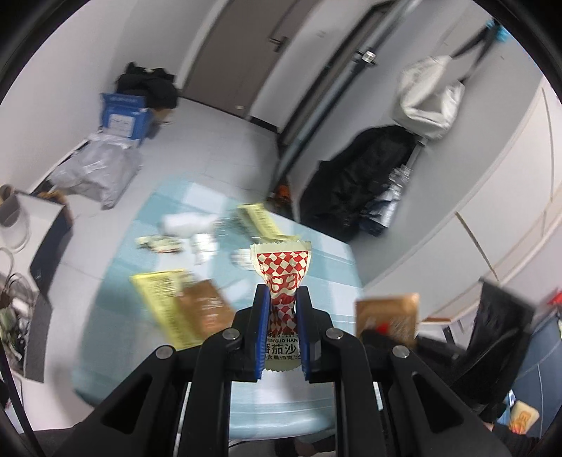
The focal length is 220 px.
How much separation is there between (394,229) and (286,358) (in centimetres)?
56.9

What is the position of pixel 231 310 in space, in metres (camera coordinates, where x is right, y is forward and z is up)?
(-0.068, 0.281, -0.098)

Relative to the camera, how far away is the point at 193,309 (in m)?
0.242

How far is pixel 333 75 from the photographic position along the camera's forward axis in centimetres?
141.7

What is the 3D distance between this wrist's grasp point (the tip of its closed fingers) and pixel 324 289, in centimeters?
30.7

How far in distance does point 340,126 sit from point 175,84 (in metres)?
1.991

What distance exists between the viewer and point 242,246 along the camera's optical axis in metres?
0.387

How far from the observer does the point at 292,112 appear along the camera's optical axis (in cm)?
216.3

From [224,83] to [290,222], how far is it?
2241 millimetres

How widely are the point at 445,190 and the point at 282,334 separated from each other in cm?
55.7

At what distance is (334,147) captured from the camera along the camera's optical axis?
0.982m

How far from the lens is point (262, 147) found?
1.911 metres

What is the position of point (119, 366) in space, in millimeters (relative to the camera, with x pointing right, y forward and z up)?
(-186, 164, -146)

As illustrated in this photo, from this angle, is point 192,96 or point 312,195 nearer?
point 312,195

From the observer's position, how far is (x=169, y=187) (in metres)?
0.383

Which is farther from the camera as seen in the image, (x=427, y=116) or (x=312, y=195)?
(x=312, y=195)

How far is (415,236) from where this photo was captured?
49.6 cm

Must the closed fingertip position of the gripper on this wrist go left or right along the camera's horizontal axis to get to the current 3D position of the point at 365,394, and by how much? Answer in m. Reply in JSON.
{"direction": "right", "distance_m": 0.025}

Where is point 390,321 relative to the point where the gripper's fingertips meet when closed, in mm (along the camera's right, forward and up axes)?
(89, 20, -32)

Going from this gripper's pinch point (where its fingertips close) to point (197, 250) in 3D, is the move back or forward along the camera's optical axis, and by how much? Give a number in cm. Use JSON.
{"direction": "forward", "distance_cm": 17.9}

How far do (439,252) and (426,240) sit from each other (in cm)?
11.1

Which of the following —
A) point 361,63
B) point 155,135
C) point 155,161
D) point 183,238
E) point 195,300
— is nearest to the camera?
point 195,300

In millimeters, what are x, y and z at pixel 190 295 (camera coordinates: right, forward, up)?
(-116, 255, -72)

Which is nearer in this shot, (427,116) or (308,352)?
(308,352)

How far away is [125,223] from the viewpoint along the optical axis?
2.384 feet

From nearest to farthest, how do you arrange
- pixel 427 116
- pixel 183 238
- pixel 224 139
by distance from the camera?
pixel 183 238
pixel 427 116
pixel 224 139

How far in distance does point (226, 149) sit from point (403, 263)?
1.487m
